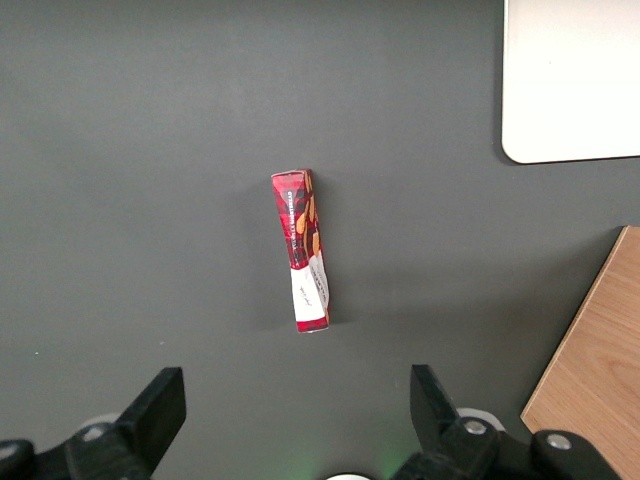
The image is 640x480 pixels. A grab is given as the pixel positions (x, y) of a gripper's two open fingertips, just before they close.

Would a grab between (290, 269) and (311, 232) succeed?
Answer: No

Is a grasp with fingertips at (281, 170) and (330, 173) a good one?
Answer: No

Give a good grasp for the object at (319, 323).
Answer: [[279, 250], [322, 252]]

